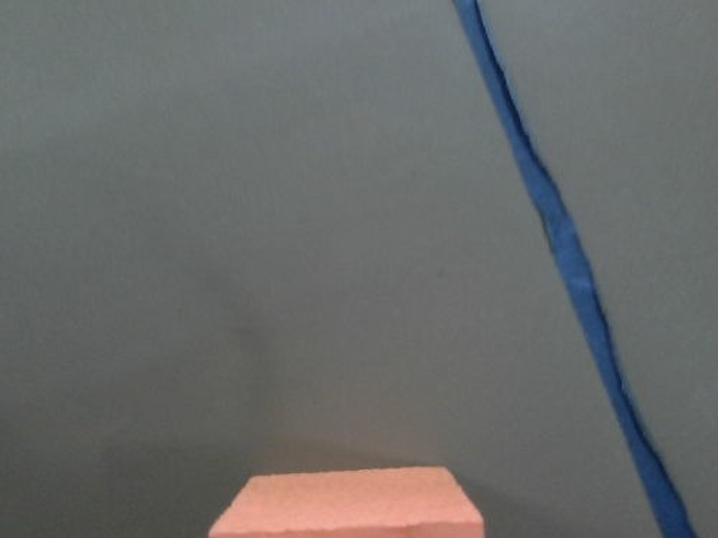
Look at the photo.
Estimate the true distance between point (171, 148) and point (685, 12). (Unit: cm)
They're about 17.0 centimeters apart.
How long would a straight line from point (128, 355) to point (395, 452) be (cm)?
Close to 8.8 centimeters.
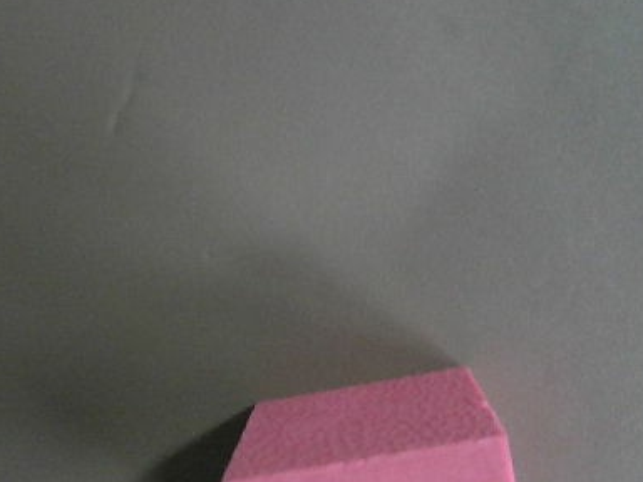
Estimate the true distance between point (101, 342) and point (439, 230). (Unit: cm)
They're about 10.0 centimeters apart.
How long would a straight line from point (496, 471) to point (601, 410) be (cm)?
Close to 7.5 centimeters.
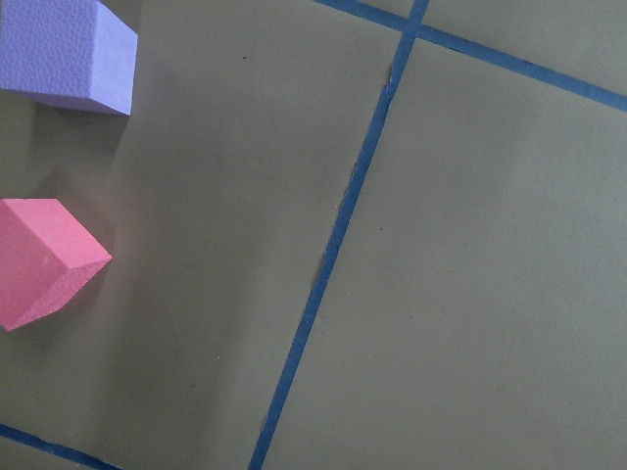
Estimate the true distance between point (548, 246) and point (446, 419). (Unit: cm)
They're about 15.4 centimeters apart.
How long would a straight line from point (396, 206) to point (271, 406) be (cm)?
Close to 18.2 centimeters.
